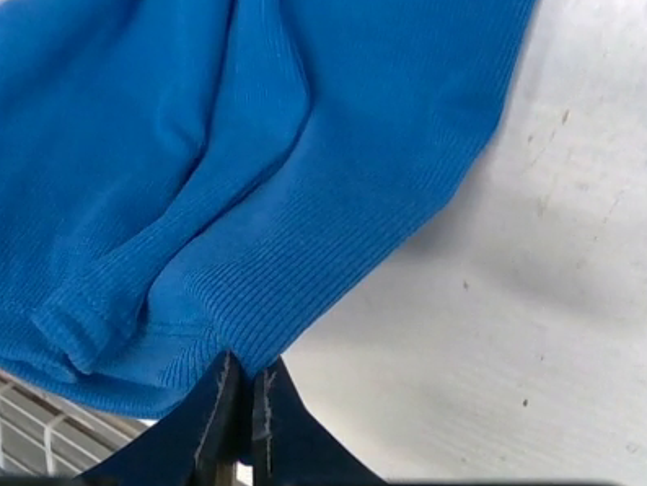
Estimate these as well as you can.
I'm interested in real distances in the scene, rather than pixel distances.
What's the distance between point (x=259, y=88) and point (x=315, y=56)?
2.0 cm
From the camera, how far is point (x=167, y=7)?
22.0 cm
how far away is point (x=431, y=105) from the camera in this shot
19.2 cm
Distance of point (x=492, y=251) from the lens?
20.2 cm
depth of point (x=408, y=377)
22.8 cm
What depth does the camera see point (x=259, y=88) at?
20.9 cm
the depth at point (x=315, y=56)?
20.4 cm
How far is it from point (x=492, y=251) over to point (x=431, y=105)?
4.9 cm
